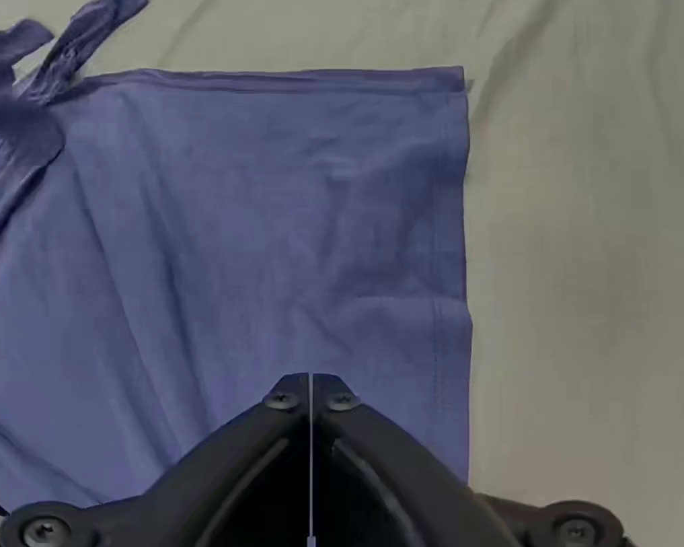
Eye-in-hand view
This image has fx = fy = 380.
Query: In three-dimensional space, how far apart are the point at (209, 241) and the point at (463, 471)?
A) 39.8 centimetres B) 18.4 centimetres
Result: B)
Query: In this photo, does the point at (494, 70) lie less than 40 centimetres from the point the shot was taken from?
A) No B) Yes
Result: B)
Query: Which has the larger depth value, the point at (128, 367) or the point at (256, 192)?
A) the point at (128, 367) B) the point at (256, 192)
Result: B)
